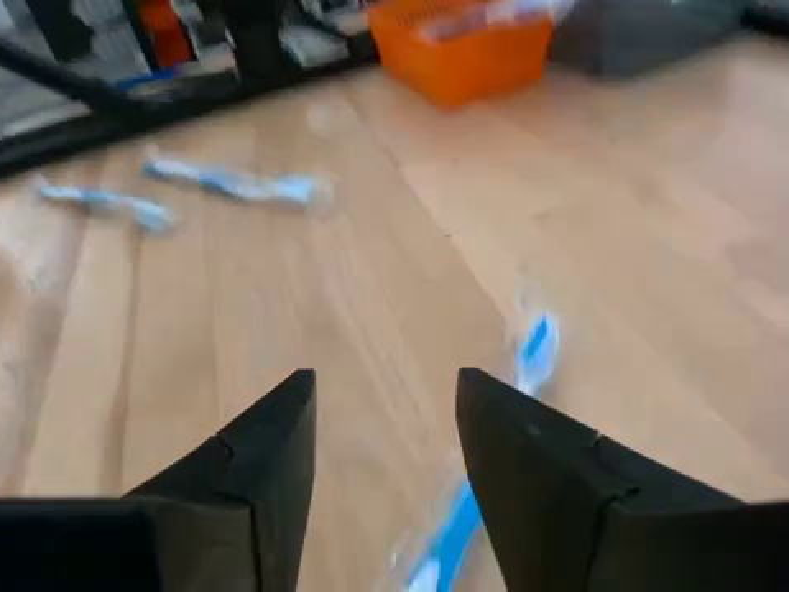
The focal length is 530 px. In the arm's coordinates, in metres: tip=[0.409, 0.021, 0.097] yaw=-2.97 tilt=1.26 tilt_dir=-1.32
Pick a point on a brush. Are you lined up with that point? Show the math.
Brush: at (457, 523)
Going straight down, the gripper lands at: (440, 589)
Offset right in the image ~ 0.009 m
Offset up in the image ~ 0.020 m
Image right, in the arm's axes = (cos(yaw), sin(yaw)) = (cos(-2.97), sin(-2.97)) = (-0.985, -0.171)
Image up, in the arm's axes = (-sin(yaw), cos(yaw)) = (0.171, -0.985)
Move = offset right * image right + offset up * image up = 0.009 * (-0.985, -0.171) + 0.020 * (0.171, -0.985) = (-0.005, -0.021) m
Goal = tip + move = (0.409, 0.021) + (-0.005, -0.021) = (0.404, 0.000) m
Length of the move = sqrt((-0.005)**2 + (-0.021)**2) = 0.022 m
Lined up (within 0.02 m)? 0.022 >= 0.02, so no
